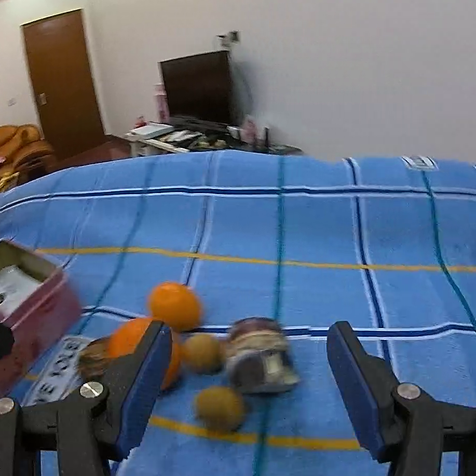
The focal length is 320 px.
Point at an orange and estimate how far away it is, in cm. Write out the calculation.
Location: (173, 302)
Opposite edges: (152, 291), (200, 320)
Apparent span = √((200 − 152)² + (320 − 291)²) = 56 px
Physical span ≈ 4.1 cm
Depth = focal length × physical span / apparent span = 320 × 4.1 / 56 = 23.4 cm
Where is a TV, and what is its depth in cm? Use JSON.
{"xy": [196, 82], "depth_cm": 174.5}
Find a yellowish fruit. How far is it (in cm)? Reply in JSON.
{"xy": [219, 408], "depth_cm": 15.3}
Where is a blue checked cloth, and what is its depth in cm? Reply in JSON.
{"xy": [196, 220], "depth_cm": 32.2}
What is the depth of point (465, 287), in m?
0.23
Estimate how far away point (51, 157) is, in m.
2.77
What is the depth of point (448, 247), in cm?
26.1
